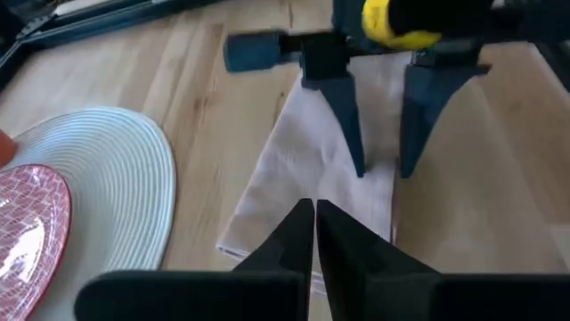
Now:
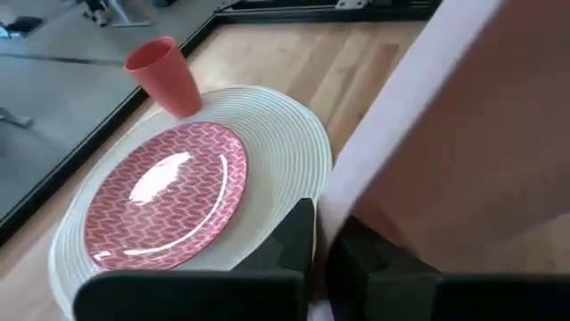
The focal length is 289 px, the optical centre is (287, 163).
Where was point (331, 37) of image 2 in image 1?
[156, 33]
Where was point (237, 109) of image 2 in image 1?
[62, 141]
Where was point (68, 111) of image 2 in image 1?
out of view
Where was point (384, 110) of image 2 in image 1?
moved
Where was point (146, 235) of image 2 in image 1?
out of view
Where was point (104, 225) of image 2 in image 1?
out of view
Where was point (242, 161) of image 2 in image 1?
[65, 199]
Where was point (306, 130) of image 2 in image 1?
[142, 137]
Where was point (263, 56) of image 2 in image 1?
[86, 74]
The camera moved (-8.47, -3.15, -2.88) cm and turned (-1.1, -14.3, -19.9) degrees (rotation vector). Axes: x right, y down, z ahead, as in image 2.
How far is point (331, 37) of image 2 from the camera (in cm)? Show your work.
Same point in image 1: (156, 33)
Lens distortion: small
Without the rotation = (156, 33) rotated by (1.1, 14.3, 19.9) degrees = (282, 11)
Parallax in x = 282 − 331 = -49 px
Pixels from centre = 282 − 287 = -5 px
Depth = (focal length × move right − pixels from centre × move ahead) / parallax = (289 × (-8.47) − (-5) × (-2.88)) / (-49) = (-2447.83 − 14.4) / (-49) = -2462.23 / (-49) = 50.2 cm
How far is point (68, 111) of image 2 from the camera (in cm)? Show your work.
Same point in image 1: out of view, so can't triangulate
Depth ≈ 224.1 cm
